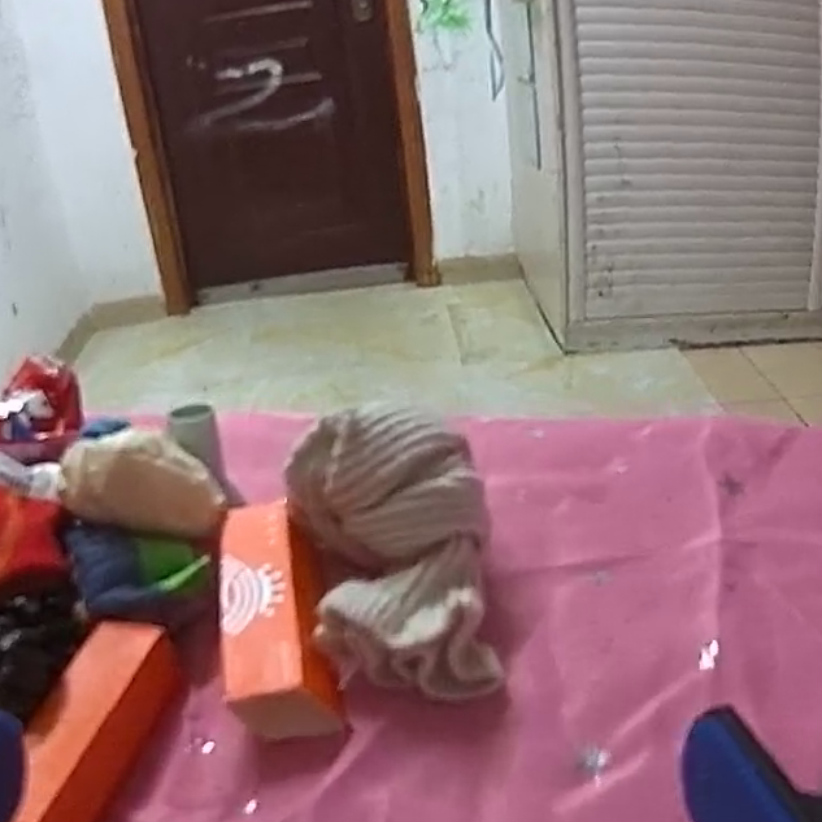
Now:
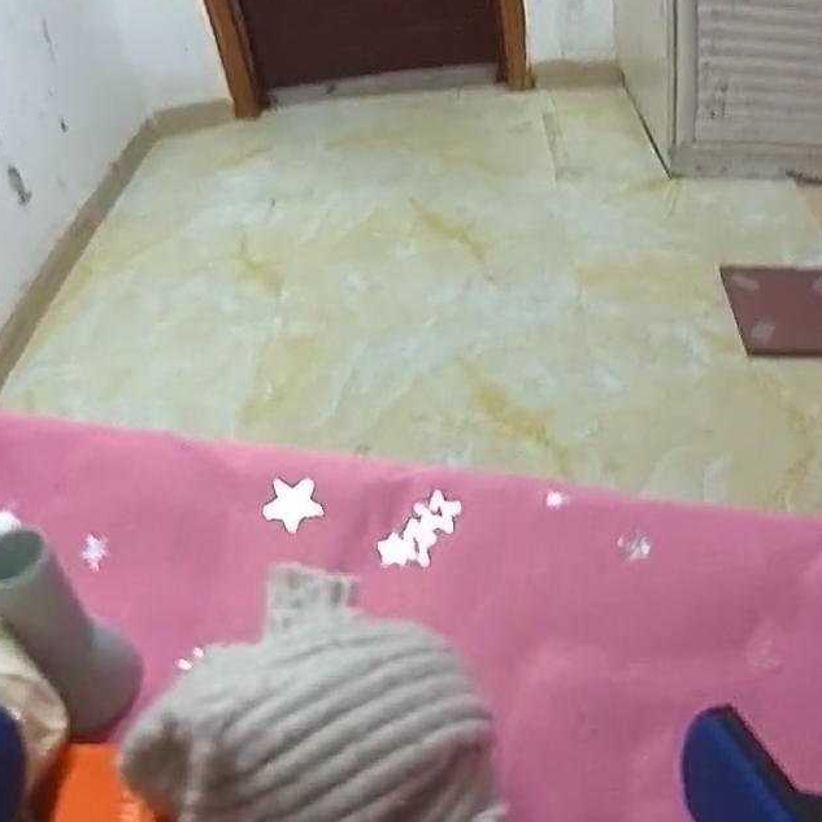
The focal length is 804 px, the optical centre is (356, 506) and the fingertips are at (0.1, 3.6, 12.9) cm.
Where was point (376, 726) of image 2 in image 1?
[411, 431]
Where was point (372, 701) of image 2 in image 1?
[409, 422]
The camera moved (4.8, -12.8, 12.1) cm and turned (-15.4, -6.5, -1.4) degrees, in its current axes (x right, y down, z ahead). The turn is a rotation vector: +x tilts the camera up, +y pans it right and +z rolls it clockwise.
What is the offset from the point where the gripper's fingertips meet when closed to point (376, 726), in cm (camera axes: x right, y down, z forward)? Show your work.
In image 1: (411, 431)
Lens distortion: small
With the camera's turn undone = (411, 431) rotated by (15.4, 6.5, 1.4) degrees = (516, 201)
Parallax in y = 201 − 726 = -525 px
Pixels from centre = 201 − 506 = -305 px
Depth = (focal length × move down − pixels from centre × move ahead) ÷ parallax = (804 × (-12.8) − (-305) × 12.1) ÷ (-525) = (-10291.2 − (-3690.5)) ÷ (-525) = -6600.7 ÷ (-525) = 12.6 cm
Right of the camera ≈ 0.3 cm
Down from the camera ≈ 3.6 cm
Offset = (right, down, depth) − fingertips = (0.3, 3.6, 12.6) − (0.1, 3.6, 12.9) = (0.2, 0.0, -0.3) cm
If I closed now, would that point be between the fingertips? yes
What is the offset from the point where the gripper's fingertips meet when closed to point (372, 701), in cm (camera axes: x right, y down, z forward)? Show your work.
In image 1: (409, 422)
Lens distortion: small
With the camera's turn undone = (409, 422) rotated by (15.4, 6.5, 1.4) degrees = (514, 191)
Parallax in y = 191 − 701 = -510 px
Pixels from centre = 191 − 506 = -315 px
Depth = (focal length × move down − pixels from centre × move ahead) ÷ parallax = (804 × (-12.8) − (-315) × 12.1) ÷ (-510) = (-10291.2 − (-3811.5)) ÷ (-510) = -6479.7 ÷ (-510) = 12.7 cm
Right of the camera = (x − centre x) × depth ÷ focal length = (372 − 356) × 12.7 ÷ 804 = 0.3 cm
Down from the camera = (y − centre y) × depth ÷ focal length = (701 − 506) × 12.7 ÷ 804 = 3.1 cm
Offset = (right, down, depth) − fingertips = (0.3, 3.1, 12.7) − (0.1, 3.6, 12.9) = (0.2, -0.5, -0.2) cm
If I closed now, would that point be between the fingertips? yes
